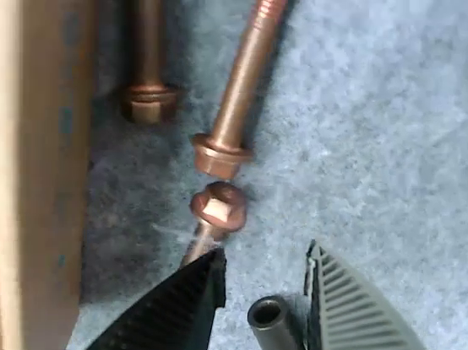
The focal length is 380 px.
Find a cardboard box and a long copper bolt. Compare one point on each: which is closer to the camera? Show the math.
Cardboard box: at (34, 40), depth ≈ 7.5 cm
Long copper bolt: at (220, 154), depth ≈ 11.8 cm
Compare the depths: 7.5 < 11.8
Closer: cardboard box
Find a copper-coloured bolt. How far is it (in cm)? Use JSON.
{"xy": [218, 207], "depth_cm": 13.3}
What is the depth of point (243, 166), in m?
0.14
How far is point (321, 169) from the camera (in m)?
0.14
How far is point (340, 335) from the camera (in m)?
0.09
